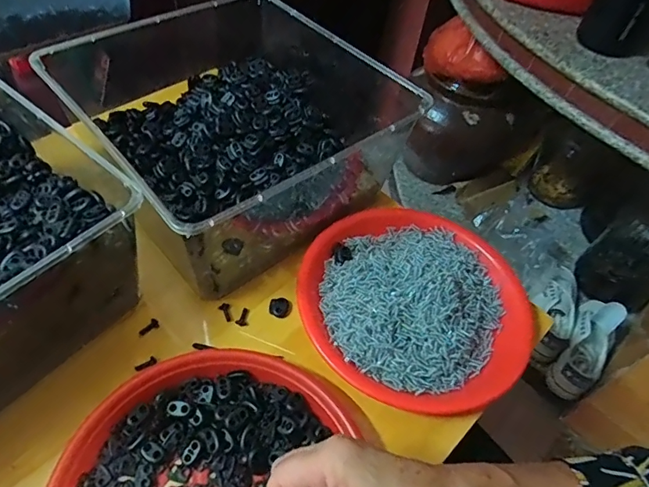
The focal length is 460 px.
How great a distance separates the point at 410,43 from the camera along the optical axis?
1166mm

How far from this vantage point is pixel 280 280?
19.41 inches

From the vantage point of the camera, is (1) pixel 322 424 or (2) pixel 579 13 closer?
(1) pixel 322 424

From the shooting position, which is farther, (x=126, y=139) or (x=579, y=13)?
(x=579, y=13)

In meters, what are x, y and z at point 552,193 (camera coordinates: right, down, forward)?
(0.637, -0.140, 1.331)

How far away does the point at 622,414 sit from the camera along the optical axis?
85.9 cm

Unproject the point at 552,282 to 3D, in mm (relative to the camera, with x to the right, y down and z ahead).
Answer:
(516, 89, 1078)

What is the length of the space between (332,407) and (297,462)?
113mm

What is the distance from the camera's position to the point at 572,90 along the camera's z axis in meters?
0.686

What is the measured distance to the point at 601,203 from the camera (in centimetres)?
126.9

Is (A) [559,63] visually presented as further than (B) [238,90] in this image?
Yes

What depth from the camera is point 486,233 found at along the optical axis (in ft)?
3.657

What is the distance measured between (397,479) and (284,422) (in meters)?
0.137

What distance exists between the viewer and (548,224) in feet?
4.215

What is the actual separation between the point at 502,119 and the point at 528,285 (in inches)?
15.60

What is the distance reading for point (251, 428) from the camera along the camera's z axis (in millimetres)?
380

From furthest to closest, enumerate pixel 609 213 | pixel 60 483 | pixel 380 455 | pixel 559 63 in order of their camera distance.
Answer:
pixel 609 213 → pixel 559 63 → pixel 60 483 → pixel 380 455

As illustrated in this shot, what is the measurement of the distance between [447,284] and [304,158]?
8.60 inches

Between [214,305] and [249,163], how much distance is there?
160 millimetres

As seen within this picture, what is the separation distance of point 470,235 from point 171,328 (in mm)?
388

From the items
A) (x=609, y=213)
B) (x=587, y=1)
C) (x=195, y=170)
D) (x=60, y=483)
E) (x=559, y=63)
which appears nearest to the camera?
(x=60, y=483)

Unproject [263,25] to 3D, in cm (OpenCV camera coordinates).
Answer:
(-8.1, -28.6, 60.7)

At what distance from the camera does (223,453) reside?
1.210 ft
